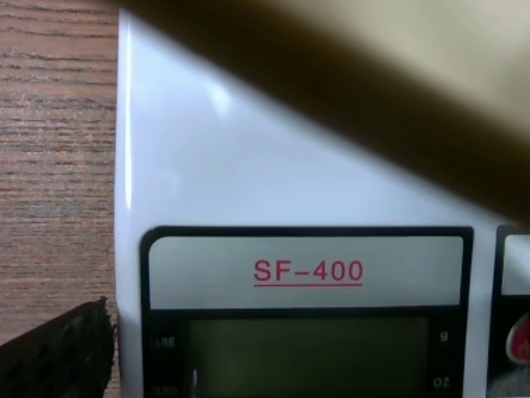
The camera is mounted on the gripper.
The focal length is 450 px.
**Question:** Are my fingertips within 0.1 m of the scale near (304, 143)?
a) No b) Yes
**Answer:** b

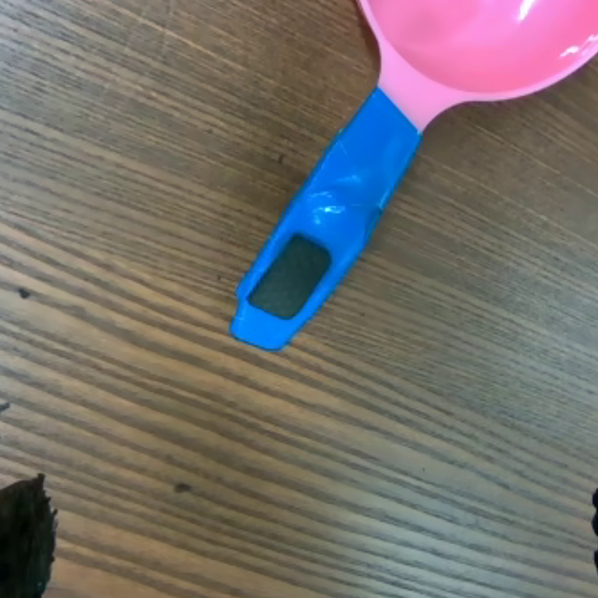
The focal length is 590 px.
**Question:** Are my fingertips within 0.2 m of the scoop near (380, 138)?
a) Yes b) No
**Answer:** a

